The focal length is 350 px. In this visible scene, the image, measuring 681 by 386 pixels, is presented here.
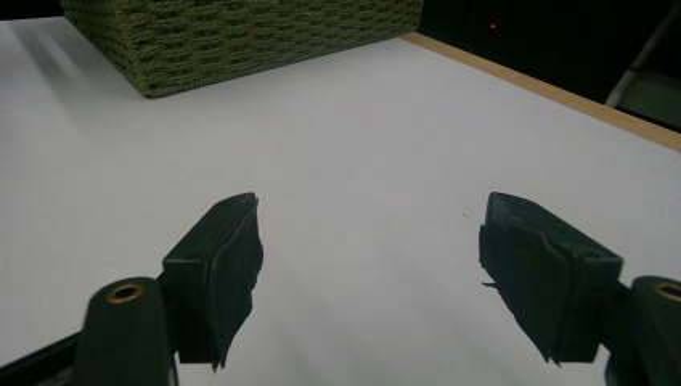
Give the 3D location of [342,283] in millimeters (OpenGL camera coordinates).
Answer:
(2, -48, -182)

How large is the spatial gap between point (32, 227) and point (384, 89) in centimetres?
29.8

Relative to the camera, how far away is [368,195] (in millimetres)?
235

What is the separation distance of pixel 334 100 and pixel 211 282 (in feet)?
0.931

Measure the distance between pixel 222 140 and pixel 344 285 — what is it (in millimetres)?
153

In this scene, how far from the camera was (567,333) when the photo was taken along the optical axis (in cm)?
6.8

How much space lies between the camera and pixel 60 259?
179 millimetres

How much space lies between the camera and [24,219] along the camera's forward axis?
0.196 m

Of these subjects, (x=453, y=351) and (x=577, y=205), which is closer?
(x=453, y=351)

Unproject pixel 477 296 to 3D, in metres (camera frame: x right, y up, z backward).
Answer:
(0.072, -0.055, -0.183)

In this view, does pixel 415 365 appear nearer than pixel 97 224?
Yes

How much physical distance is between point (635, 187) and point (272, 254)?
0.908ft

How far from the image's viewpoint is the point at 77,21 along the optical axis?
38.3 cm

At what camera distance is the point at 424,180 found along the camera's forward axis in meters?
0.251

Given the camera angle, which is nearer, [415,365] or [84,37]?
[415,365]

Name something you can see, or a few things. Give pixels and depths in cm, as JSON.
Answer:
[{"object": "basket", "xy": [241, 41], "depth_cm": 33.0}]

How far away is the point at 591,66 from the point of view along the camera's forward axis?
139.1 centimetres

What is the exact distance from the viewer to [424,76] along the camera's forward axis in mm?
389
